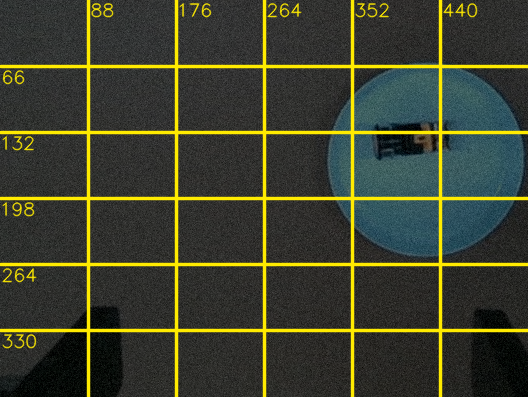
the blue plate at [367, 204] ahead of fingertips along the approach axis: 42 cm
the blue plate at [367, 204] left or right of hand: right
